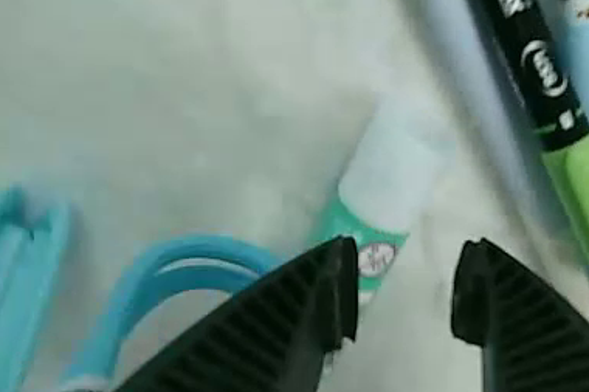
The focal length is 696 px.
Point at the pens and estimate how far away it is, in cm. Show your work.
Location: (498, 26)
Edge pixels: (504, 61), (552, 40)
Size in the image = √((552 - 504)² + (61 - 40)²) = 52 px
Real size ≈ 1.2 cm
Depth = focal length × real size / size in the image = 696 × 1.2 / 52 = 16.1 cm
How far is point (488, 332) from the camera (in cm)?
11.0
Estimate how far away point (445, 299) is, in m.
0.195
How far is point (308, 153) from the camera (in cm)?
18.4
